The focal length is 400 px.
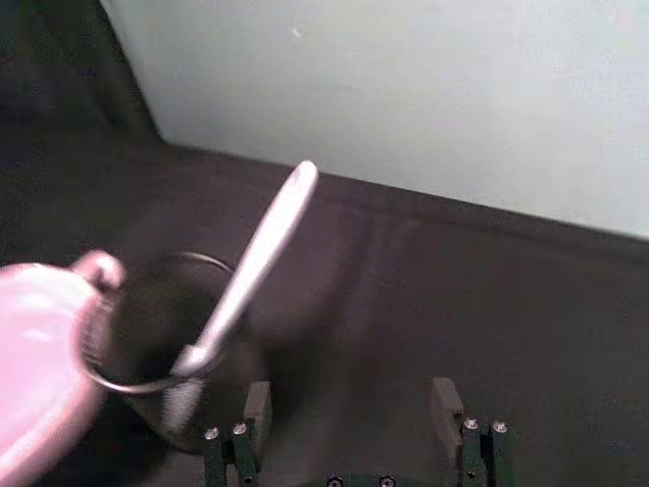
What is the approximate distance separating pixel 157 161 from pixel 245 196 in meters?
0.146

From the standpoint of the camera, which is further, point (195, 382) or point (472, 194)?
point (472, 194)

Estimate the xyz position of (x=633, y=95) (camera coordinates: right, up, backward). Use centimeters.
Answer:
(43.1, 20.7, -55.7)

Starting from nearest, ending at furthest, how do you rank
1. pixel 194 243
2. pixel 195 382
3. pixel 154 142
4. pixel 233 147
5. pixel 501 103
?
pixel 195 382, pixel 194 243, pixel 154 142, pixel 501 103, pixel 233 147

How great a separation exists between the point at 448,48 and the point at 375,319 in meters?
0.476

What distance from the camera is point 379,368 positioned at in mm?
307

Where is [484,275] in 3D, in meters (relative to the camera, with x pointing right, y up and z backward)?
(0.138, -0.027, -0.345)

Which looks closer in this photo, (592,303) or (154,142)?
(592,303)

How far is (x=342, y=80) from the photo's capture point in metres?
0.715

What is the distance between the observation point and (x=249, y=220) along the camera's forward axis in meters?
0.426

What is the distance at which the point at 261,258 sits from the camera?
8.11 inches

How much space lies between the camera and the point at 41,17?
2.463 feet

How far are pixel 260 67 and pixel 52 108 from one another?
0.460m

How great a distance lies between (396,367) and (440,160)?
1.771ft

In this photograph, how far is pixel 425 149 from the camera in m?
0.749

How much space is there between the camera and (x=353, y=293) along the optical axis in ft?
1.158

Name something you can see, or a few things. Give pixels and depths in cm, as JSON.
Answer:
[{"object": "spoon", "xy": [252, 265], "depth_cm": 21.0}]

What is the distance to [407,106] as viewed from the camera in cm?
70.2
